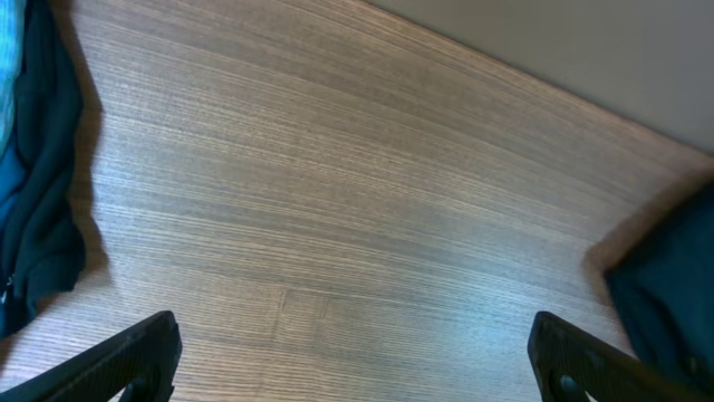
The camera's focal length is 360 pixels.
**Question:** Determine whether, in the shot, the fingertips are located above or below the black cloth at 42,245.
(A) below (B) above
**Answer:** A

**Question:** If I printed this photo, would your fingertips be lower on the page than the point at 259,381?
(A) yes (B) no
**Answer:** B

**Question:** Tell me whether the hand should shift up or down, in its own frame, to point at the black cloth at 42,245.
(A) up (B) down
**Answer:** B

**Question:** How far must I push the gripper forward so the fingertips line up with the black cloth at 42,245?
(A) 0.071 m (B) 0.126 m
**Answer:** B

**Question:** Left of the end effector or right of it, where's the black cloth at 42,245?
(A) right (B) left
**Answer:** B

